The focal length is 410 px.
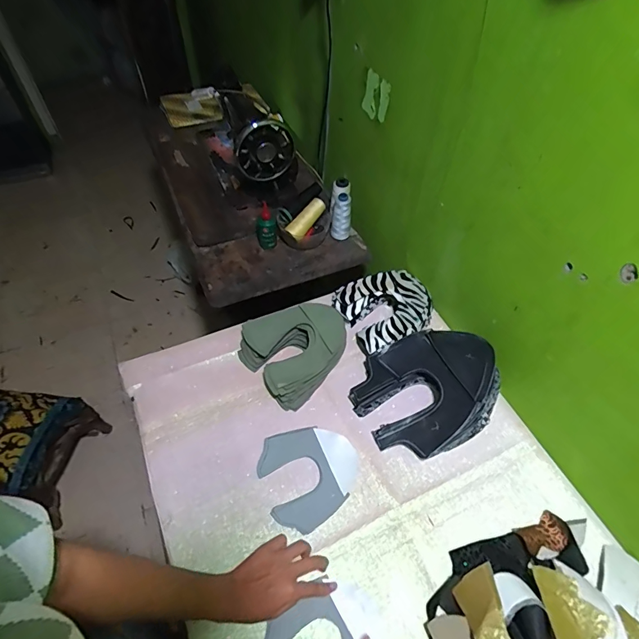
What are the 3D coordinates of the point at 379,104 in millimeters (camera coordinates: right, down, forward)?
(123, -442, 844)

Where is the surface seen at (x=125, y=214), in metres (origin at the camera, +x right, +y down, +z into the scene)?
(-1.070, -0.581, 2.263)

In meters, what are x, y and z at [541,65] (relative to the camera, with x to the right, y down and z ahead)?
(0.266, -0.304, 0.491)

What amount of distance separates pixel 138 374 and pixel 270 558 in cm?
40.5

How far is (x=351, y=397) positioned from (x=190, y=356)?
312 mm

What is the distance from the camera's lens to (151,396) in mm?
735

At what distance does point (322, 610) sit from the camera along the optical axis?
1.797ft

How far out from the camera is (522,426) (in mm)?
706

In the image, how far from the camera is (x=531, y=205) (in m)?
0.567

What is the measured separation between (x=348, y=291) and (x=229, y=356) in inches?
10.32

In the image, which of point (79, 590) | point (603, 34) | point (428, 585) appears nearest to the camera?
point (79, 590)

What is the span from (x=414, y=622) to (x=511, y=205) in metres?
0.589

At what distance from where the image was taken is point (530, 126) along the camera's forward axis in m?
0.533

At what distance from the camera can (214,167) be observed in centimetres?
120.7

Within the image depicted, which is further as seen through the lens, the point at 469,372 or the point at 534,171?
the point at 469,372

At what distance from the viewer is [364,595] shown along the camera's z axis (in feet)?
1.840

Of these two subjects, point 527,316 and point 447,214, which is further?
point 447,214

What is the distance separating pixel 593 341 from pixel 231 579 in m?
0.558

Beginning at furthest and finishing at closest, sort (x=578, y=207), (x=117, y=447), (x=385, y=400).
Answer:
(x=117, y=447) → (x=385, y=400) → (x=578, y=207)

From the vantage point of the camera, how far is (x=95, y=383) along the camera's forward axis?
5.554ft

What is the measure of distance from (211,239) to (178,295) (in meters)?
0.991

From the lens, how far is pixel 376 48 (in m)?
0.843

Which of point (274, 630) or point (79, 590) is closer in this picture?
point (79, 590)
